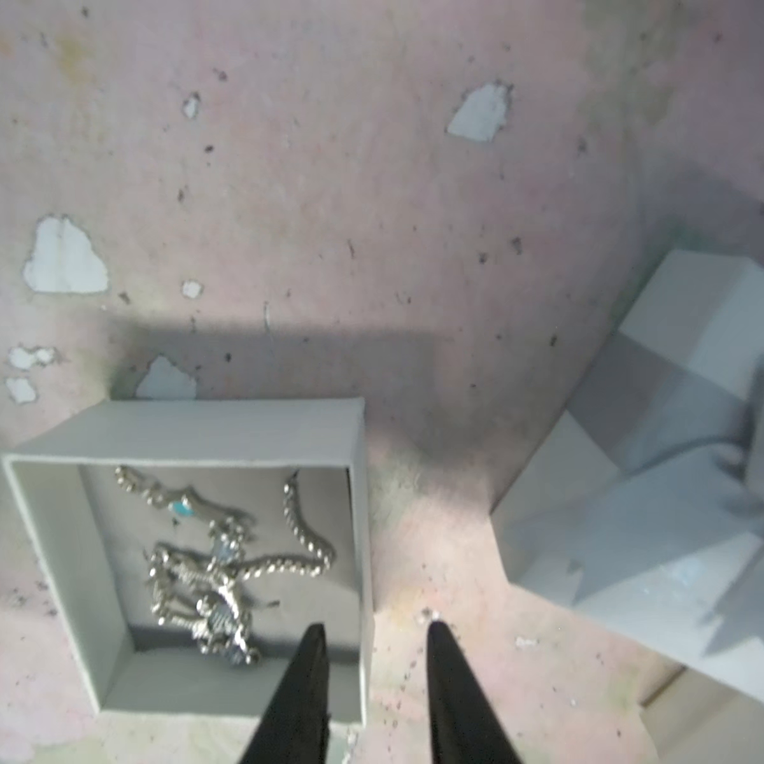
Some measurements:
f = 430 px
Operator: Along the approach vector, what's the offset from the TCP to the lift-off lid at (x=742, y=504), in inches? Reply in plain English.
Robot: The fingertips would draw even with the lift-off lid at (x=742, y=504) after a forward move of 0.3 inches.
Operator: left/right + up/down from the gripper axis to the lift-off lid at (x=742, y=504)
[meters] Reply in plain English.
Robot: To line the gripper up with the lift-off lid at (x=742, y=504) in its own frame, it should move 0.076 meters right and 0.030 meters up.
